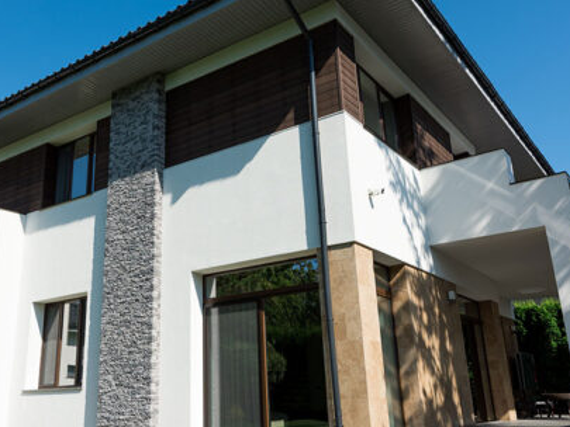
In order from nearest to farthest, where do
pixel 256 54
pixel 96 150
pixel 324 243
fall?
pixel 324 243, pixel 256 54, pixel 96 150

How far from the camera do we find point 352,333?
7.76 meters

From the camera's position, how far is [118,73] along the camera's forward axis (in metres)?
10.7

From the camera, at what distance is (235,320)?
900 cm

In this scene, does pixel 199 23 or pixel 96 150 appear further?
pixel 96 150

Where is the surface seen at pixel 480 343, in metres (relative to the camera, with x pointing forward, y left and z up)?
(13.35, -4.46, -2.99)

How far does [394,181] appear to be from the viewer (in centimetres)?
972

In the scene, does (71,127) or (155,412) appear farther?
(71,127)

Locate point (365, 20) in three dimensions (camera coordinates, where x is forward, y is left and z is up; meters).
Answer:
(9.62, -1.35, 3.30)

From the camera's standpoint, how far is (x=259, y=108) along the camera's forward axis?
31.0 ft

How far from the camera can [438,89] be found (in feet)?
39.6

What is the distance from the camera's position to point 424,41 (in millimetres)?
10346

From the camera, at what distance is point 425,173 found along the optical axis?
429 inches

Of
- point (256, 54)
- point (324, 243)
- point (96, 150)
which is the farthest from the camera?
point (96, 150)

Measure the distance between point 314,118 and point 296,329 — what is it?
322 cm

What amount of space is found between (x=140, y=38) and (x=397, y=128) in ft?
17.4

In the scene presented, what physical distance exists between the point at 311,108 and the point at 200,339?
4.18 meters

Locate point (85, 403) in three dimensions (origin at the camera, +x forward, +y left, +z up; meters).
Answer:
(10.01, 3.70, -3.53)

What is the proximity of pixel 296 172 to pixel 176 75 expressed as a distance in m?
3.68

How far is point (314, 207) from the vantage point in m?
8.46

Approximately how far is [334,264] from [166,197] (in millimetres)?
3652

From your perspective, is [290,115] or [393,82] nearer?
[290,115]

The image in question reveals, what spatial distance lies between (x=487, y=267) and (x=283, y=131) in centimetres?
612
